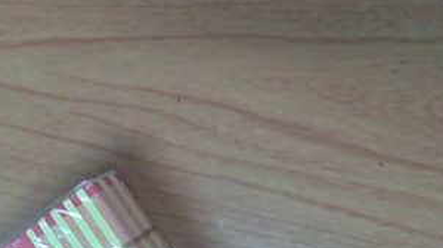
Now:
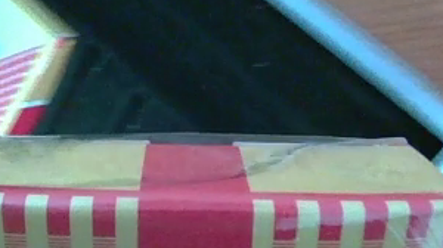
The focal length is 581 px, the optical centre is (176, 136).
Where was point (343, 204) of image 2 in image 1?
moved
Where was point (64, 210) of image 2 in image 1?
moved
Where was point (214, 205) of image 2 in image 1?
moved
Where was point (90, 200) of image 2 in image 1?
moved
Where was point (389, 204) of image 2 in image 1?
moved
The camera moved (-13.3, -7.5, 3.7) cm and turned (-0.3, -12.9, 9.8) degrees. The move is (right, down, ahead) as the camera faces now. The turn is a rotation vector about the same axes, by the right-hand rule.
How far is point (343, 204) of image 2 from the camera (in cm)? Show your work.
In image 1: it moved, so can't triangulate
Depth ~ 6.2 cm
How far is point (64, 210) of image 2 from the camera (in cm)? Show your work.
In image 1: it moved, so can't triangulate
Depth ~ 6.2 cm
